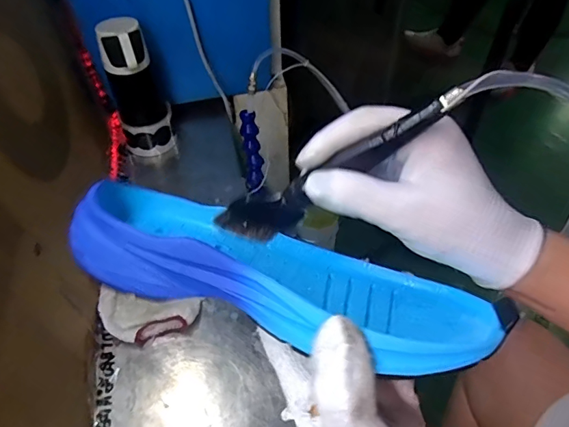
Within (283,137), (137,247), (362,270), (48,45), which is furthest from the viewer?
(283,137)

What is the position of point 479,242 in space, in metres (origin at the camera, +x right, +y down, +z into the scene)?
(0.101, 0.015, 0.237)

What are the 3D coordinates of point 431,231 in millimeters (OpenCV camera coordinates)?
(76, 9, 236)

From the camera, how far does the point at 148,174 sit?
2.453 ft

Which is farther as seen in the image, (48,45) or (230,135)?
(230,135)

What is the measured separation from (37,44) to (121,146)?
231mm

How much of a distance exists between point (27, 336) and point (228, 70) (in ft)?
1.73

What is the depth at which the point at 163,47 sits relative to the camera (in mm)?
715

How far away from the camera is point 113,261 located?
0.24 m

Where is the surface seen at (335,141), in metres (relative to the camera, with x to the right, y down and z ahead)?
(0.028, -0.039, 0.249)

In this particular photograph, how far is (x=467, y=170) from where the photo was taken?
23.8 centimetres

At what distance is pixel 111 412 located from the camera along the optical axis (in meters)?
0.48

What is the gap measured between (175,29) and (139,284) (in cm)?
56.9

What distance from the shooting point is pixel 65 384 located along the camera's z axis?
0.44 meters

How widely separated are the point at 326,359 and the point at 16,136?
39.4 centimetres

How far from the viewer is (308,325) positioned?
8.63 inches

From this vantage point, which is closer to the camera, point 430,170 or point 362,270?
point 430,170

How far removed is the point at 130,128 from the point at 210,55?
17.6 cm

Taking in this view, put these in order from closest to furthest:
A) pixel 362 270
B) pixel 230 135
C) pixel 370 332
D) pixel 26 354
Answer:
1. pixel 370 332
2. pixel 362 270
3. pixel 26 354
4. pixel 230 135

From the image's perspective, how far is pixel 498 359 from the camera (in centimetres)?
65.8

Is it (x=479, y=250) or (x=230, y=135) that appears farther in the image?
(x=230, y=135)

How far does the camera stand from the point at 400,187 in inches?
9.54

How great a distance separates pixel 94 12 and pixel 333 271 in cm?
57.7
